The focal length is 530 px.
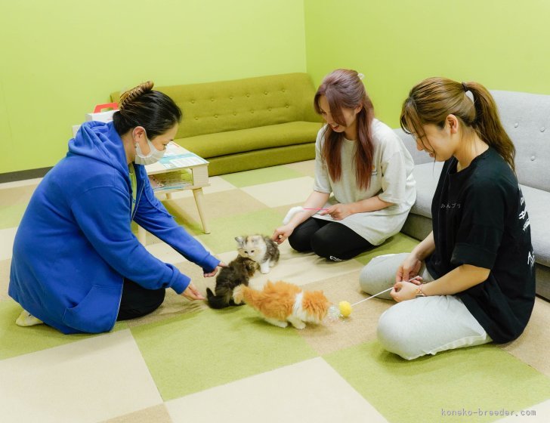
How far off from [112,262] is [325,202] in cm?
129

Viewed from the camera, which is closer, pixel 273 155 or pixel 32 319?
pixel 32 319

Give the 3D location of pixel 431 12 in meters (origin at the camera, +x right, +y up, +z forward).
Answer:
(1.17, 1.48, 3.97)

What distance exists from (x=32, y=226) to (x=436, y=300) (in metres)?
1.58

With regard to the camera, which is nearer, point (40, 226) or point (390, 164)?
point (40, 226)

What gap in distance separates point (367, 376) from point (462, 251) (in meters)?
0.55

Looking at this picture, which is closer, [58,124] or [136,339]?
[136,339]

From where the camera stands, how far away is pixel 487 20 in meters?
3.50

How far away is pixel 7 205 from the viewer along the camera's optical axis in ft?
13.7

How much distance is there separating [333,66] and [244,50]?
0.95 metres

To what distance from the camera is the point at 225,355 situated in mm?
2049

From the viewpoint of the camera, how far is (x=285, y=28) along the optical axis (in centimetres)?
565

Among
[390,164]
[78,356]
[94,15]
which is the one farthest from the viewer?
[94,15]

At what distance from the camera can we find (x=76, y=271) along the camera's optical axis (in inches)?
84.1

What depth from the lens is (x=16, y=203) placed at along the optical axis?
13.9 feet

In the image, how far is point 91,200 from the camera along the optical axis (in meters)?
2.02

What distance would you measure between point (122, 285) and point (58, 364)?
0.39 meters

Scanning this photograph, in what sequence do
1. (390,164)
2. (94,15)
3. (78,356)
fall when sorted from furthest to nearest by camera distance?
(94,15)
(390,164)
(78,356)

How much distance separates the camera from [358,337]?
2115 millimetres

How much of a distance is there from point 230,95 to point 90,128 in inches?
129

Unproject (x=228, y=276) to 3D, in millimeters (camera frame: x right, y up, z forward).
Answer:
(-207, -290, 2367)

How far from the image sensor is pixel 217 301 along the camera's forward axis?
7.75 ft

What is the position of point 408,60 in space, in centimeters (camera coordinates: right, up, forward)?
(108, 123, 432)
